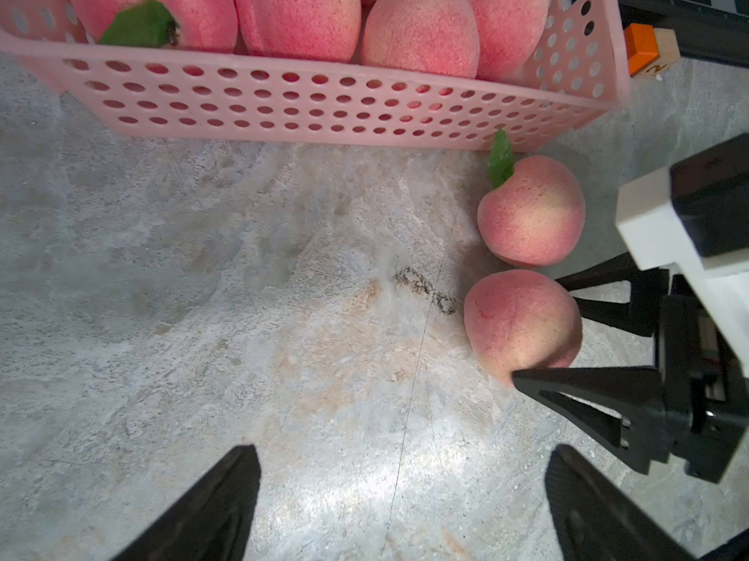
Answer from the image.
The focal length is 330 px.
* **up-down alignment to the pink basket @ [291, 103], tool frame:** Up: 0.085 m.
* **the pink basket @ [291, 103] left-right relation to gripper:** Left.
* **the pink basket @ [291, 103] approach depth from the jaw tips:** 0.138 m.
